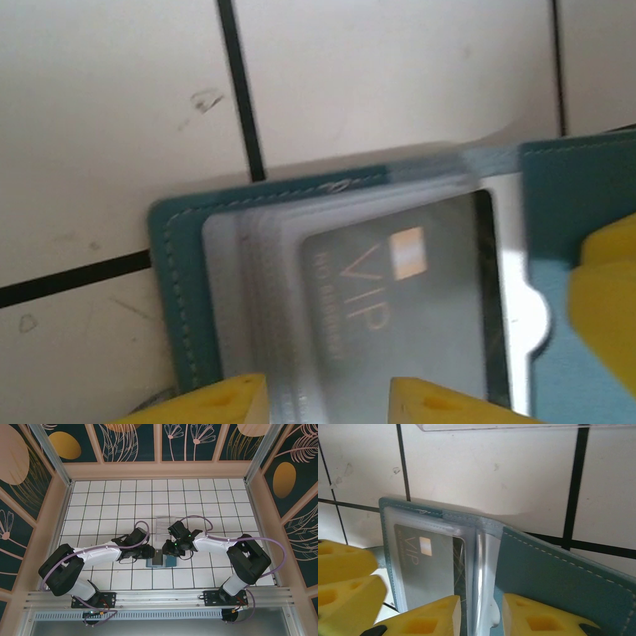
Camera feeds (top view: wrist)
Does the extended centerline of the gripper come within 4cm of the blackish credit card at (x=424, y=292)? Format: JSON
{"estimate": true}

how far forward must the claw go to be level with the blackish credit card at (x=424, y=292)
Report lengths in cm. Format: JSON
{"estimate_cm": 2.8}

